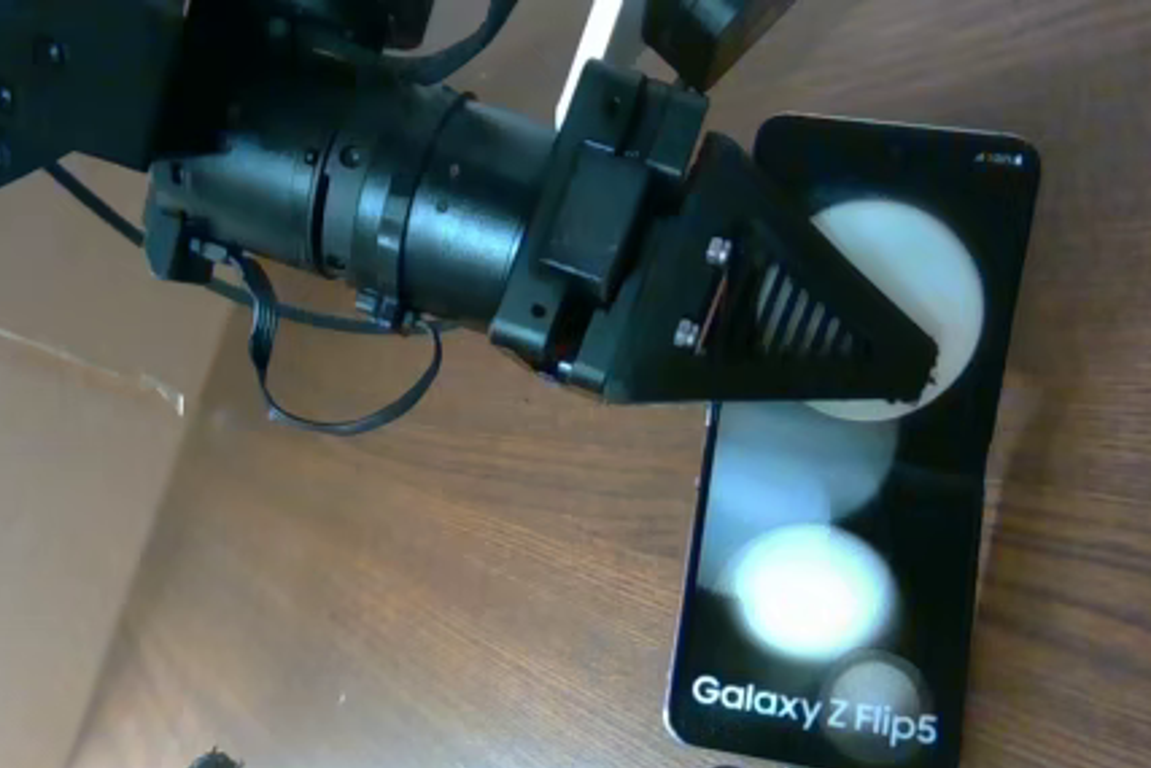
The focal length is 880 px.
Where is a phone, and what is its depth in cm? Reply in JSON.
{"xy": [828, 591], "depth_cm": 21.4}
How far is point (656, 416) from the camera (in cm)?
34.2
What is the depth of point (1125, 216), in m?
0.225
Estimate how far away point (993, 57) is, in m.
0.272
